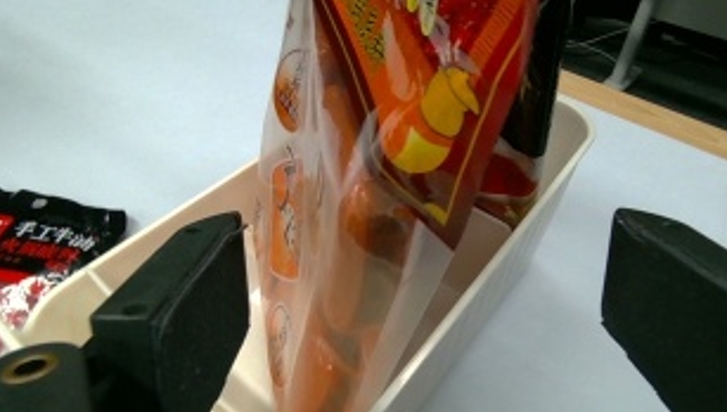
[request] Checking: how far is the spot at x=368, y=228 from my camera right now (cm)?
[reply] 12 cm
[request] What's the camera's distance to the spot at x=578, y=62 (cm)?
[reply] 179 cm
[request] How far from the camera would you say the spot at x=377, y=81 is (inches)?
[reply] 5 in
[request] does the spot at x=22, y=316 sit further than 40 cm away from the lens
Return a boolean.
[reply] false
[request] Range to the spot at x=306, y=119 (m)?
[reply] 0.19 m
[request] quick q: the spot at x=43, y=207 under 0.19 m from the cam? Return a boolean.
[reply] false
